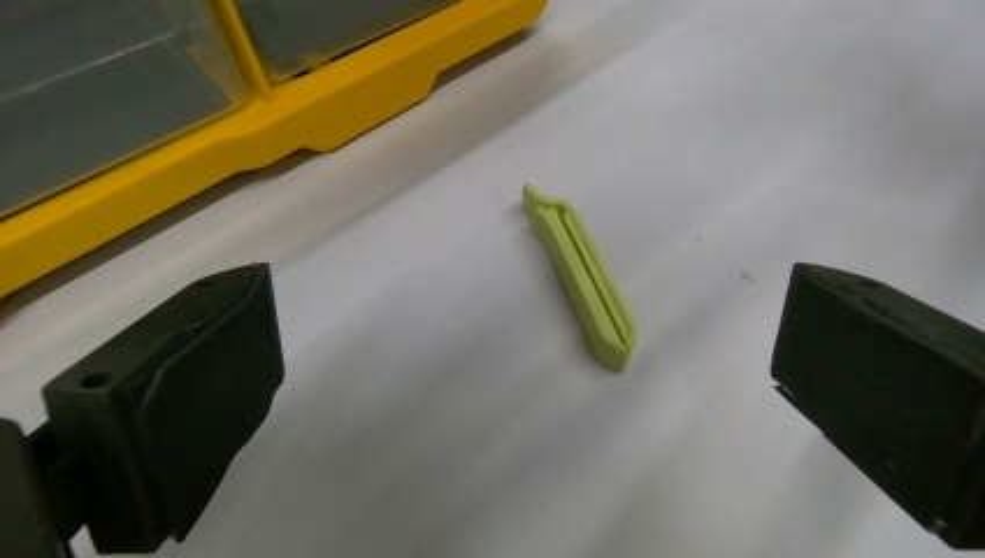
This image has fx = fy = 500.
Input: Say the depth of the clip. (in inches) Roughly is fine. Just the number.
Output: 6
